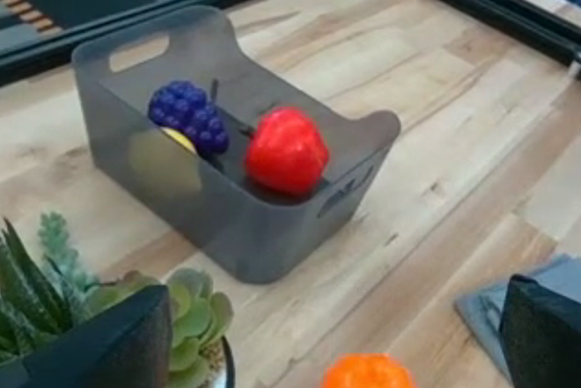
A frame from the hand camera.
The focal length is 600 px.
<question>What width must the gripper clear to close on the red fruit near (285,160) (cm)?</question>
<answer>About 5.4 cm across.</answer>
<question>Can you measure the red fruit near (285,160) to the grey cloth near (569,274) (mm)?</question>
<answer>About 217 mm.</answer>
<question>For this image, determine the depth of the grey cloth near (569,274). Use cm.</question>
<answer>42.1 cm, roughly.</answer>
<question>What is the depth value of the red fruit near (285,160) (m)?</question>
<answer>0.413 m.</answer>
